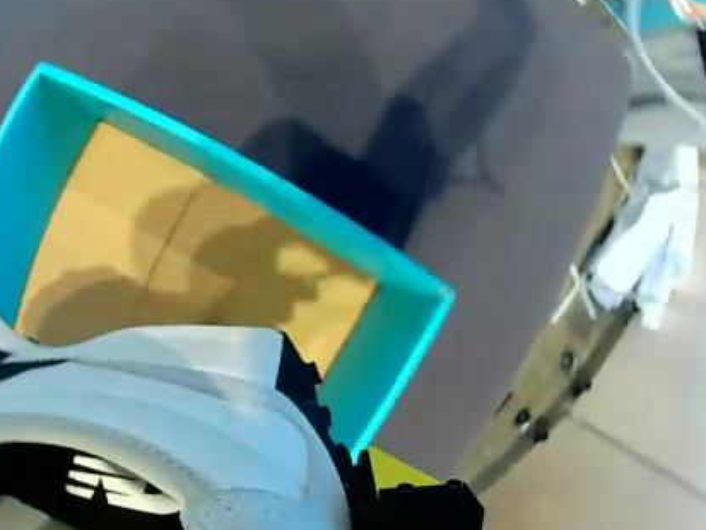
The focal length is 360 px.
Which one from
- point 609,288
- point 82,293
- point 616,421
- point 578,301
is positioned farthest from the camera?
point 578,301

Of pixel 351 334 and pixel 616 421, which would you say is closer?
pixel 351 334

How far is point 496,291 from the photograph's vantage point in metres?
0.419

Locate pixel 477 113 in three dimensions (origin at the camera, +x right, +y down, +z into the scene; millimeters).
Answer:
(153, -189, 401)

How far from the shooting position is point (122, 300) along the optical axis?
31.4 cm

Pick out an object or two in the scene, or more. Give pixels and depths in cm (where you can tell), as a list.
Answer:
- white shoe (135, 457)
- table (308, 48): 35.0 cm

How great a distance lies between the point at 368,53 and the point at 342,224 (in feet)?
0.854

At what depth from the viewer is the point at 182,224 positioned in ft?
1.071

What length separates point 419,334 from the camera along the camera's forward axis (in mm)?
249

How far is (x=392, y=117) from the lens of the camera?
0.376 m

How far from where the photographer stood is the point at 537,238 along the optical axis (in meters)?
0.431

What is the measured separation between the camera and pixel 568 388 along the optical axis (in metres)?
1.451

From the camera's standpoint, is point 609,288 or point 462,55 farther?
point 609,288

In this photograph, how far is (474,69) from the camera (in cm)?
39.7

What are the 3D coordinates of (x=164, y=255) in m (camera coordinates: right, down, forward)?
(-0.185, -0.014, 0.324)

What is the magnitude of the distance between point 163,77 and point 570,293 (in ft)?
5.347

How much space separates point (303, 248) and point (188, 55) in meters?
0.256

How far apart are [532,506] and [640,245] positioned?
1.196m
